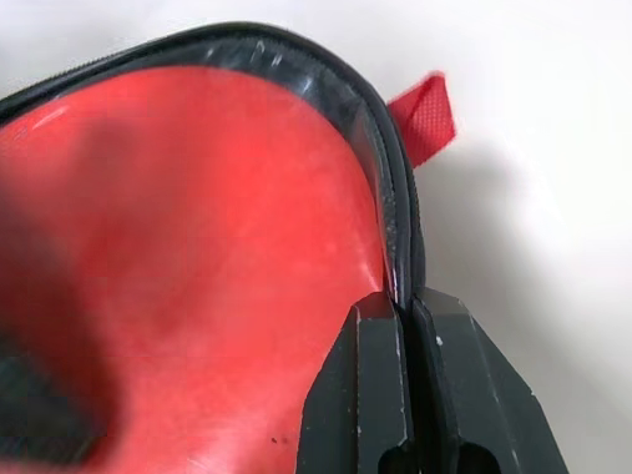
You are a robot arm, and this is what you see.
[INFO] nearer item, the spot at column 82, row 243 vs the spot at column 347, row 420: the spot at column 347, row 420
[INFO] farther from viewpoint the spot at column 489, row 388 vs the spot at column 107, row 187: the spot at column 107, row 187
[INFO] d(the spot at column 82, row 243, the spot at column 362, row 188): 3.1 in
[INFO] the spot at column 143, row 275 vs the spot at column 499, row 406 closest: the spot at column 499, row 406
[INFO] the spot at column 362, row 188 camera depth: 4.7 in
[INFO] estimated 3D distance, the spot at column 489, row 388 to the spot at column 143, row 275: 3.7 in
